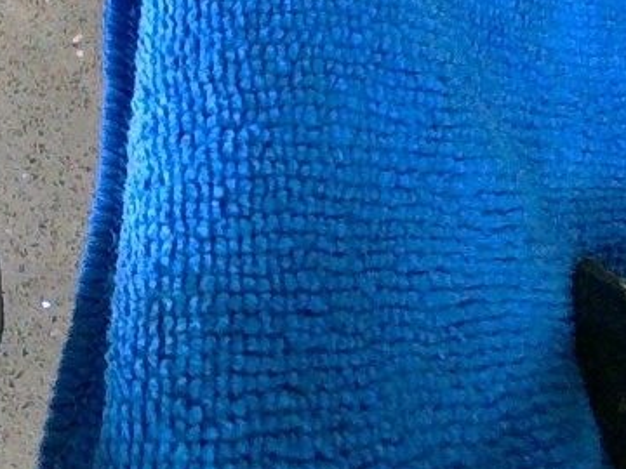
the bright royal-blue fuzzy cloth towel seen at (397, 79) left-right relation to gripper	right
depth at the bright royal-blue fuzzy cloth towel	9 centimetres
required vertical fingertip shift to the bright royal-blue fuzzy cloth towel, wrist frame	up 3 centimetres
